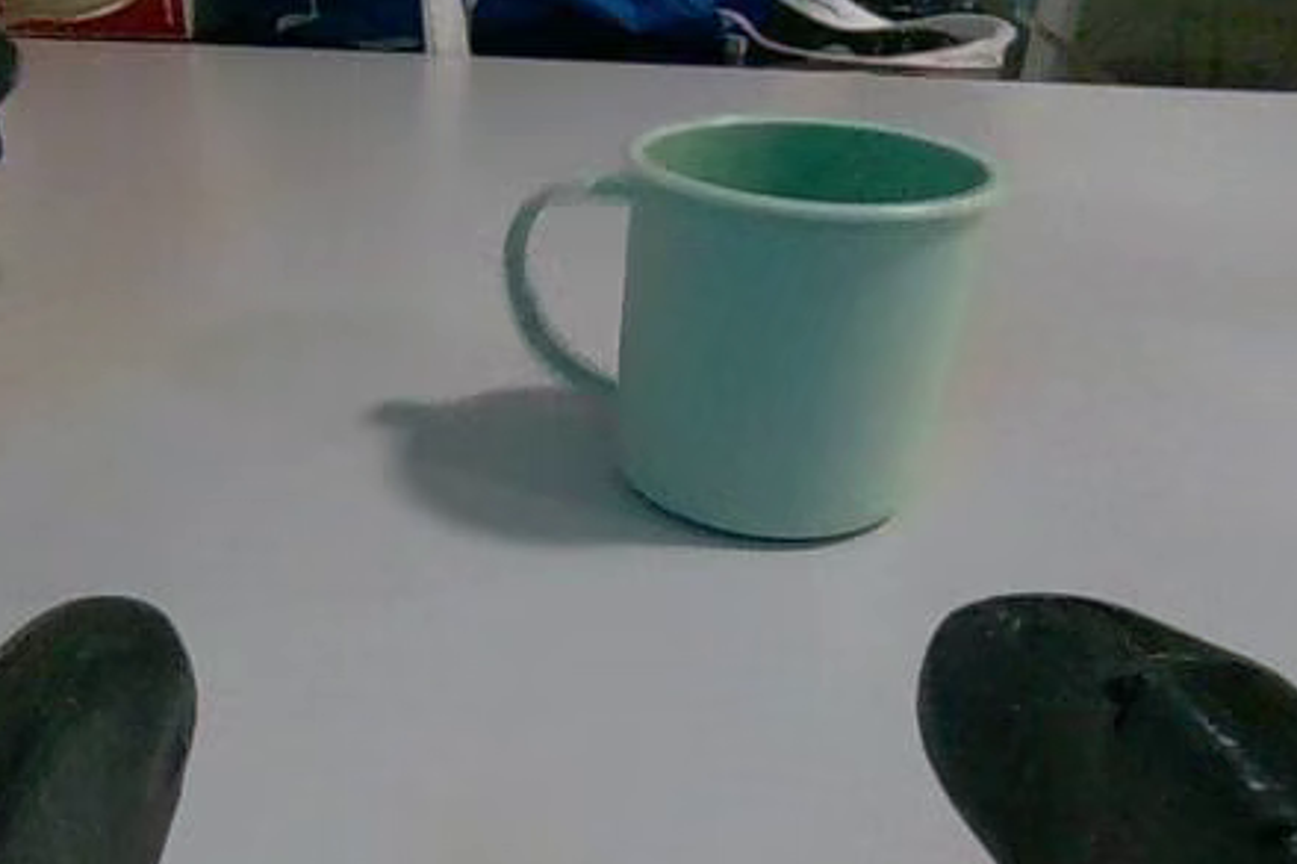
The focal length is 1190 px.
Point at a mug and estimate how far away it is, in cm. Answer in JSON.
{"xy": [797, 316], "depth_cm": 24.6}
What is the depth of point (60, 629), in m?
0.088
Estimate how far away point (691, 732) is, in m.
0.227
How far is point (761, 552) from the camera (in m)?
0.277
